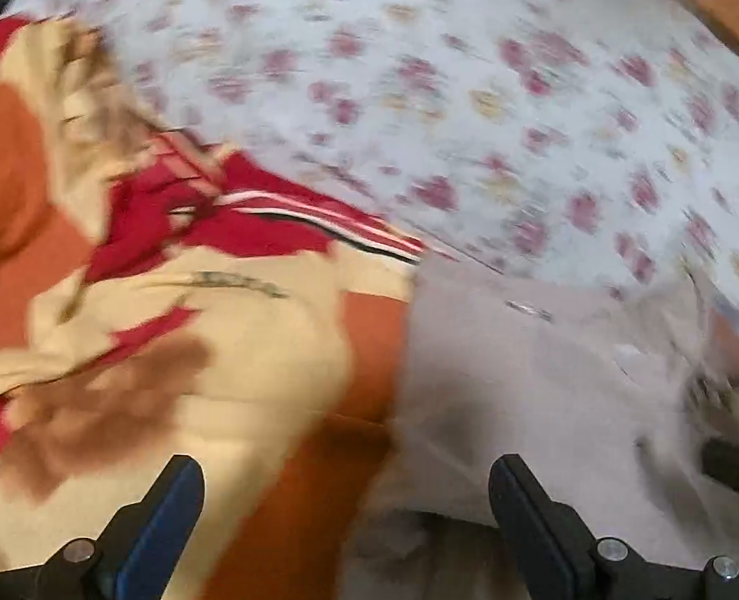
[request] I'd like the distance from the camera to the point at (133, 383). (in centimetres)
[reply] 17.1 centimetres
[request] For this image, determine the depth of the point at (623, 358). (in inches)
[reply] 10.3 inches
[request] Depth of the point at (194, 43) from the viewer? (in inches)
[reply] 12.3 inches
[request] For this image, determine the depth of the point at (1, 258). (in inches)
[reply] 8.7 inches
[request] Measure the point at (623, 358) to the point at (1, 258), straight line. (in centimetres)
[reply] 43.2 centimetres
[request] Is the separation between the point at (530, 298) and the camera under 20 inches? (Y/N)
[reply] Y
